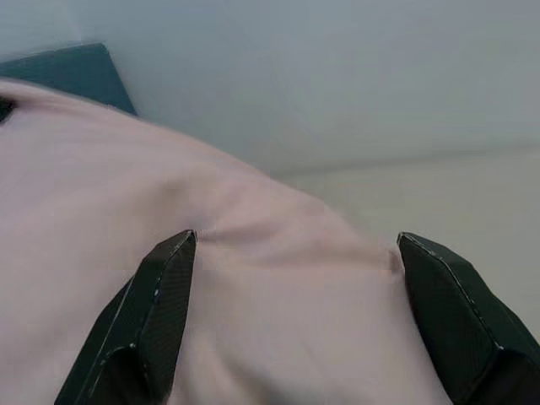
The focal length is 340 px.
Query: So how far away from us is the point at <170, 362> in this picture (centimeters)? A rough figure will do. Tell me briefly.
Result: The point at <170, 362> has a depth from the camera of 8cm.
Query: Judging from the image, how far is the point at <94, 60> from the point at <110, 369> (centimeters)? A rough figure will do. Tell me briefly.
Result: Measured point to point, the point at <94, 60> and the point at <110, 369> are 92cm apart.
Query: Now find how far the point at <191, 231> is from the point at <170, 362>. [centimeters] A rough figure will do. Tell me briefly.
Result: The point at <191, 231> lies at a distance from the point at <170, 362> of about 3cm.
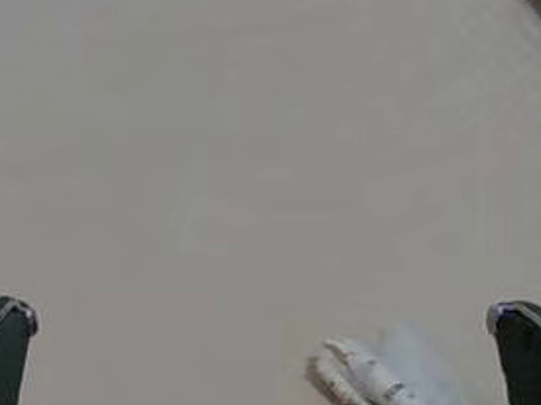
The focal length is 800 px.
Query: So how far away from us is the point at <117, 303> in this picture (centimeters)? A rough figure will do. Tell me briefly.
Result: The point at <117, 303> has a depth from the camera of 44cm.
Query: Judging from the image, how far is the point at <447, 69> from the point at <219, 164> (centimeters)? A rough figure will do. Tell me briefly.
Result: Measured point to point, the point at <447, 69> and the point at <219, 164> are 23cm apart.
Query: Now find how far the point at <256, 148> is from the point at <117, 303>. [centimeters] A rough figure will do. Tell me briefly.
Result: The point at <256, 148> lies at a distance from the point at <117, 303> of about 17cm.
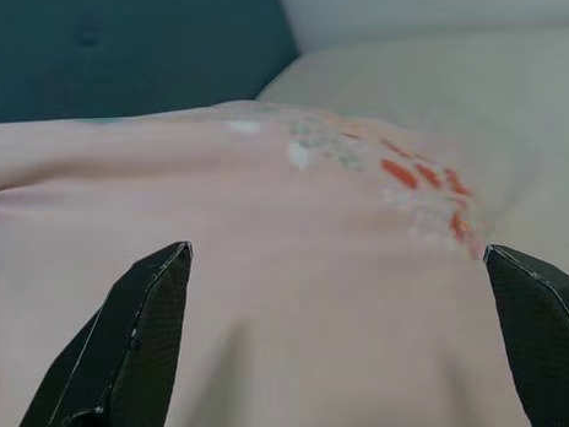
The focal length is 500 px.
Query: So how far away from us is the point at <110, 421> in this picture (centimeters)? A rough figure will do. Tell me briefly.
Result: The point at <110, 421> has a depth from the camera of 7cm.
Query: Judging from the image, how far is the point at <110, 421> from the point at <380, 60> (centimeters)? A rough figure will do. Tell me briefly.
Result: Measured point to point, the point at <110, 421> and the point at <380, 60> are 87cm apart.
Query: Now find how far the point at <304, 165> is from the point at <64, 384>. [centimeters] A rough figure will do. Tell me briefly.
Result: The point at <304, 165> lies at a distance from the point at <64, 384> of about 18cm.
